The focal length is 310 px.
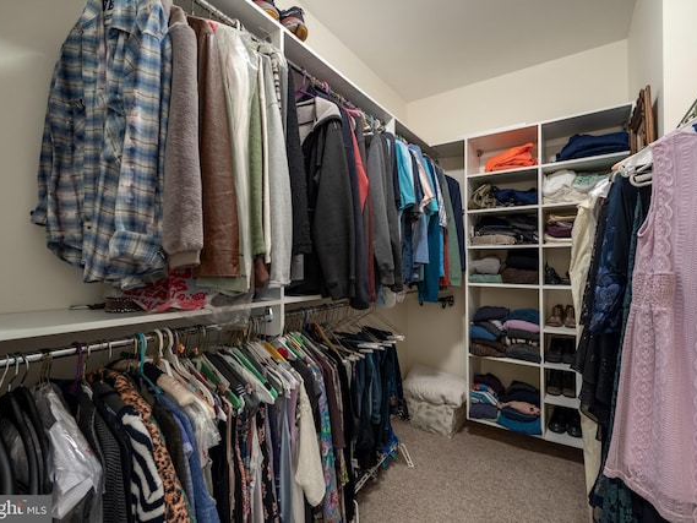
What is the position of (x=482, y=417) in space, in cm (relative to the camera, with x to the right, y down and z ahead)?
(92, 107, 211)

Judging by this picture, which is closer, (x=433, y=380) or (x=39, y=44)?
(x=39, y=44)

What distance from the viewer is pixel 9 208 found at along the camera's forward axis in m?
0.88

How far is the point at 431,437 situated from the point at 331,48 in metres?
2.70

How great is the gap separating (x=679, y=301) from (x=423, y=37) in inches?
79.9

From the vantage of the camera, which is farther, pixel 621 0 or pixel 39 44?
pixel 621 0

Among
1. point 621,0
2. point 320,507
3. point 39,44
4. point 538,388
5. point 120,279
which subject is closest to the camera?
point 120,279

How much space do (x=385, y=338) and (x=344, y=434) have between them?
1.93 feet

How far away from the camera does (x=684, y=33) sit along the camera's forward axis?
113 cm

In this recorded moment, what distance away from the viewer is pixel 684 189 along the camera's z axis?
69cm

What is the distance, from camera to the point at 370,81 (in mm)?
2364

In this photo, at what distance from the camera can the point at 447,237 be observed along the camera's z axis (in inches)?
80.0

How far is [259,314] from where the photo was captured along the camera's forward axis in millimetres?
1246

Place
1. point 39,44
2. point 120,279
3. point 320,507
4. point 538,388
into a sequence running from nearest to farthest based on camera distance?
point 120,279 < point 39,44 < point 320,507 < point 538,388

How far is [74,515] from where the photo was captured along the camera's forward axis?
618 millimetres

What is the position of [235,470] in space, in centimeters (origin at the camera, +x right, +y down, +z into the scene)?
(-32, 59, 90)

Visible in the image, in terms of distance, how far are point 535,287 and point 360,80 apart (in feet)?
6.11

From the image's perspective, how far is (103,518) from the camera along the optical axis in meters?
0.62

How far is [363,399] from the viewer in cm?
144

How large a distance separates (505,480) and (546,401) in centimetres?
54

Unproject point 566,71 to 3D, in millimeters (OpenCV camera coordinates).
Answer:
(1547, -1344, 2157)

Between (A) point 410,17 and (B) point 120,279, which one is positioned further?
(A) point 410,17

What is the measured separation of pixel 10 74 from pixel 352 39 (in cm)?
178
